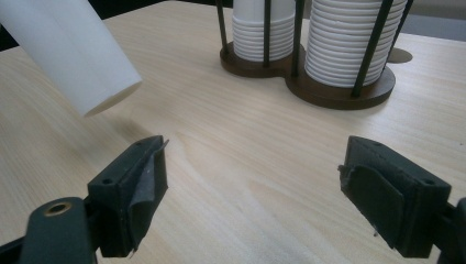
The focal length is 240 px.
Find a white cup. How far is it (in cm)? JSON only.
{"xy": [57, 29], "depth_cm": 15.0}
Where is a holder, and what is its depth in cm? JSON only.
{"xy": [362, 97], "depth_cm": 21.5}
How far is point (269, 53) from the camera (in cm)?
26.8
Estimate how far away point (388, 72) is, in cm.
24.3
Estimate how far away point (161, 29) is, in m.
0.439
